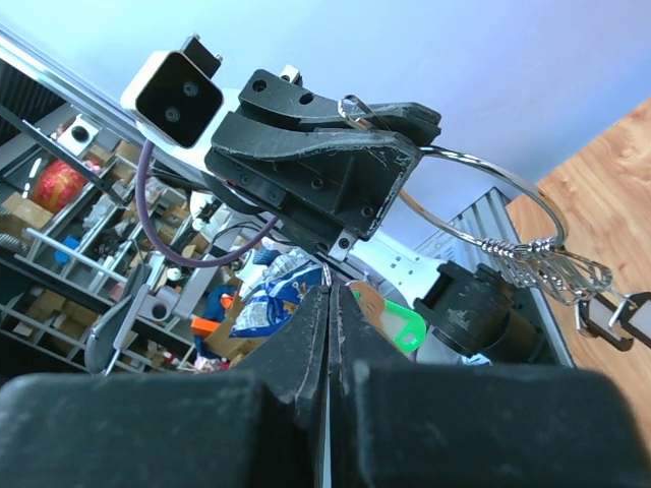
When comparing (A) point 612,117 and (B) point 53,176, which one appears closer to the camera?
(A) point 612,117

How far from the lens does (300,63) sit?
63.2cm

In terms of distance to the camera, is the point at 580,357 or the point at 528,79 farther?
the point at 528,79

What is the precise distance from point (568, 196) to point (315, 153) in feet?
1.666

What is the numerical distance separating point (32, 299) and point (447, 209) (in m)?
4.333

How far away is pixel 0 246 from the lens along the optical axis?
3.808 meters

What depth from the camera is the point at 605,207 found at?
0.521 metres

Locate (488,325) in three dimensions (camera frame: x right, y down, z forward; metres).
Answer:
(0.160, 0.080, 0.425)

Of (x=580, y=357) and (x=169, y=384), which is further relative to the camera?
(x=580, y=357)

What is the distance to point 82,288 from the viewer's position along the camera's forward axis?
397.9 centimetres

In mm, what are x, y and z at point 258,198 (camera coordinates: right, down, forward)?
(-37, -25, 246)

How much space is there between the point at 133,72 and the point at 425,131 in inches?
25.14

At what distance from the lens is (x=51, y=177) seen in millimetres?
4048

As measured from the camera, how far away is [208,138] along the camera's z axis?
0.844ft

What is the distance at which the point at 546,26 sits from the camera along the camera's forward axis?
1.861 ft

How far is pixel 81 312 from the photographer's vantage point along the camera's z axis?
13.370 feet

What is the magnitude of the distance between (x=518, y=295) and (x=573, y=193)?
0.162 meters

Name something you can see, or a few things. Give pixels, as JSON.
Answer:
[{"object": "green key", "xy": [399, 327]}, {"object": "keyring", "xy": [502, 193]}]
